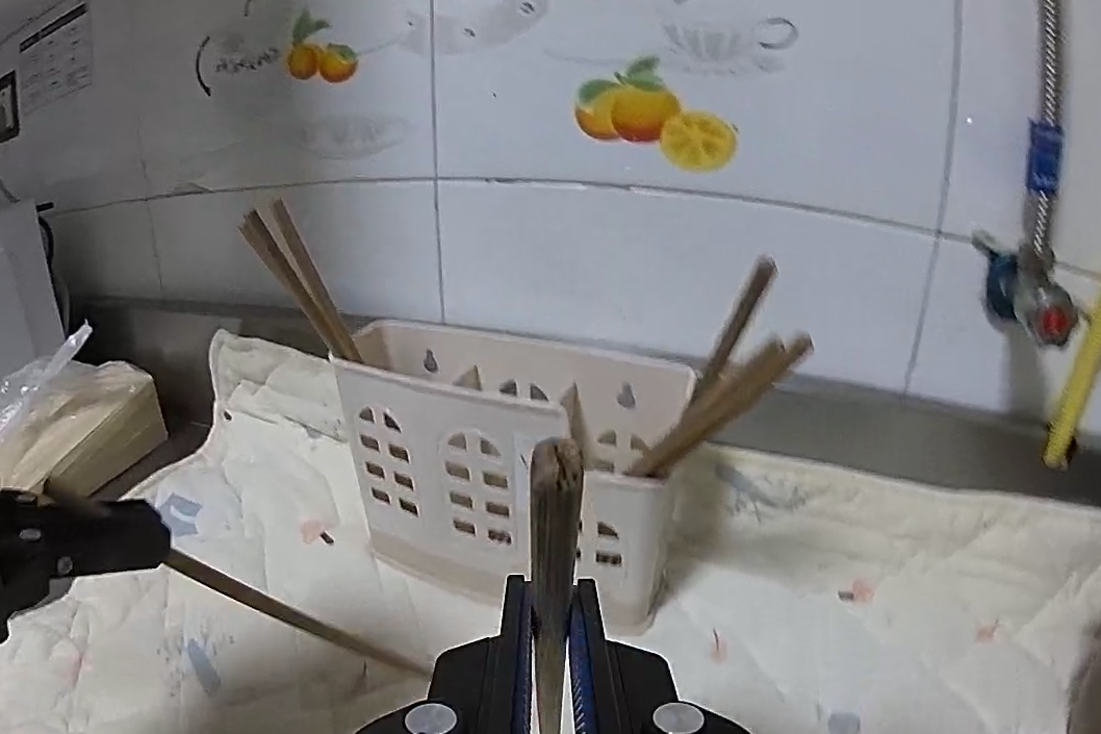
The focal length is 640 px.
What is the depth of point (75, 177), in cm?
52.7
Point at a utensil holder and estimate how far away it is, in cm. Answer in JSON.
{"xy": [447, 411], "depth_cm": 31.8}
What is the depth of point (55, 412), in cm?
46.3
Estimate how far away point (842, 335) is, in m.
0.37
